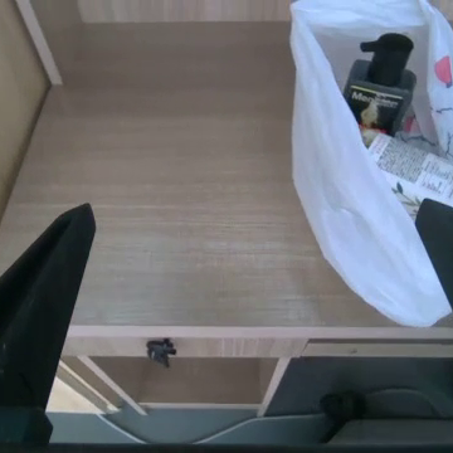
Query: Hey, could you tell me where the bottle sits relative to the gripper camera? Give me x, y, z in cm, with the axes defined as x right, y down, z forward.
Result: (15.9, -13.9, 39.5)
